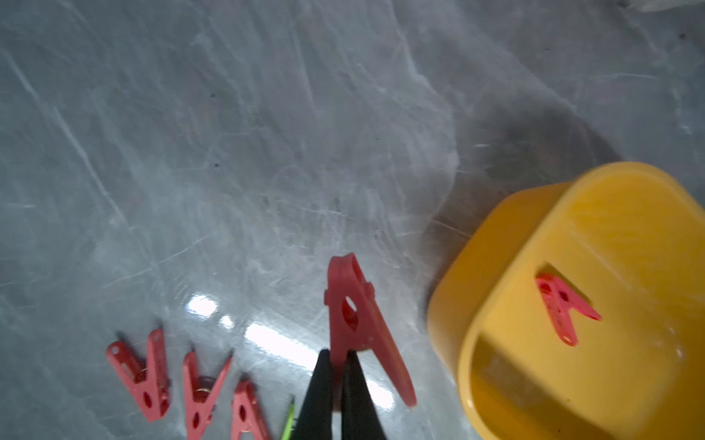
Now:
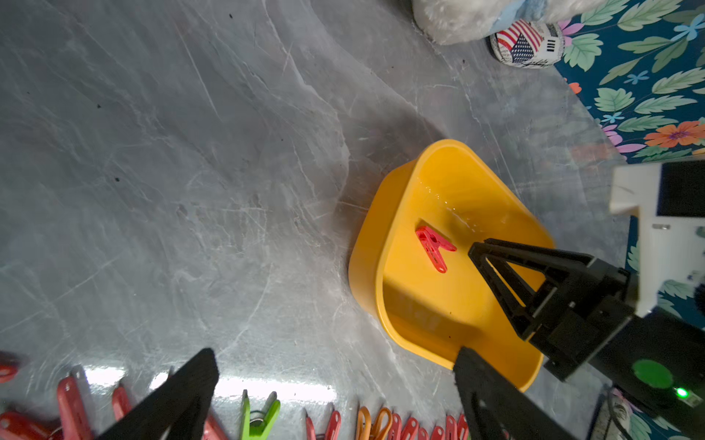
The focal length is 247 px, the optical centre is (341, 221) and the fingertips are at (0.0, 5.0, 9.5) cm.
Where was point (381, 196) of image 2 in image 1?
[494, 224]
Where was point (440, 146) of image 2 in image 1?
[617, 172]
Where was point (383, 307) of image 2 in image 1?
[467, 366]
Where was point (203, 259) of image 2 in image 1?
[276, 254]
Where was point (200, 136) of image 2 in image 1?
[293, 129]
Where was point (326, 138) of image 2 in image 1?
[431, 140]
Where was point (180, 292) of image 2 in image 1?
[251, 281]
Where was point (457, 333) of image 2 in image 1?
[573, 430]
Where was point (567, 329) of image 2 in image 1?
out of view
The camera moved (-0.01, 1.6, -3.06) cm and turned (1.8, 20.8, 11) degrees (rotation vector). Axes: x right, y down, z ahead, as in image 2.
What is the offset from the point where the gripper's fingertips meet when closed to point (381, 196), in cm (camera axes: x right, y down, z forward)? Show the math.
Same point in image 1: (494, 224)
Lens distortion: small, but non-square pixels can throw off triangulation
Depth ~ 21.8 cm
Right of the camera ~ 3.5 cm
Down from the camera ~ -2.0 cm
From the fingertips = (right, down, depth) - fingertips = (3.5, -2.0, 21.8) - (0.0, 5.0, 9.5) = (3.5, -7.0, 12.3) cm
Between the fingers? no
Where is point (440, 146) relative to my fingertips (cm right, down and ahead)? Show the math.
Same point in image 1: (617, 172)
Lens distortion: small
Corrected for the turn = (617, 172) rotated by (-1.8, -20.8, -11) degrees = (459, 159)
Parallax in x = 459 - 440 = 19 px
Pixels from centre = 459 - 341 = 118 px
Depth = (focal length * move right - pixels from centre * move ahead) / parallax = (247 * (-0.01) - 118 * (-3.06)) / 19 = (-2.47 - (-361.08)) / 19 = 358.61 / 19 = 18.9 cm
Right of the camera ~ 7.6 cm
Down from the camera ~ -5.4 cm
From the fingertips = (right, down, depth) - fingertips = (7.6, -5.4, 18.9) - (0.0, 5.0, 9.5) = (7.6, -10.4, 9.4) cm
Between the fingers? no
